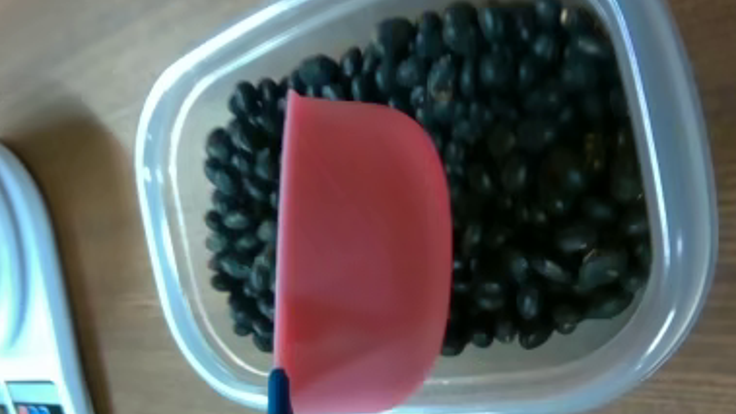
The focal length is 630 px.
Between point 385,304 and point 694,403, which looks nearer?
point 385,304

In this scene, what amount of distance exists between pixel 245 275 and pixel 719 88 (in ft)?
0.50

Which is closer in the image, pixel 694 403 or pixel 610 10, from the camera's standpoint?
pixel 610 10

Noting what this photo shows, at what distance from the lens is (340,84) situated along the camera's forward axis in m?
0.19

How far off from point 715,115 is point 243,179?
141 millimetres

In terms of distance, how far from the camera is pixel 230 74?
198mm

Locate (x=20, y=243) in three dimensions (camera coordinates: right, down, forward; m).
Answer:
(-0.204, 0.021, 0.346)

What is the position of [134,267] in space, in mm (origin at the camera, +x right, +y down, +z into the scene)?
(-128, 33, 333)

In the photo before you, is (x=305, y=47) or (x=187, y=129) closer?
(x=305, y=47)

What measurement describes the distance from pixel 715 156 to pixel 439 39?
0.09 m

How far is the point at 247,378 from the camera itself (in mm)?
199

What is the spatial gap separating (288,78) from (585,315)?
4.39 inches

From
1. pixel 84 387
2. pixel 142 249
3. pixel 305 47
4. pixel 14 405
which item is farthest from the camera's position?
pixel 14 405

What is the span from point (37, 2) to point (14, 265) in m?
0.16

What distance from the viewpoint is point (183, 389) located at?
32.2 centimetres

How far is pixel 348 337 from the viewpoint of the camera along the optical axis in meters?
0.11

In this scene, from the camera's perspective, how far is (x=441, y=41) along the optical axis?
17.8 centimetres

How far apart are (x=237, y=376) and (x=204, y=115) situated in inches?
3.46

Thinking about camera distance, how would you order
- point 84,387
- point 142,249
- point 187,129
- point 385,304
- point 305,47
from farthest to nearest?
1. point 84,387
2. point 142,249
3. point 187,129
4. point 305,47
5. point 385,304

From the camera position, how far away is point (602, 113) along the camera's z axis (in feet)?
0.53

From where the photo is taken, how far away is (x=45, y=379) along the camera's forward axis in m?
0.35

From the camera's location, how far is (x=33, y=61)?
366mm

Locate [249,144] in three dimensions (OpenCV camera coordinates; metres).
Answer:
(-0.040, -0.020, 0.206)
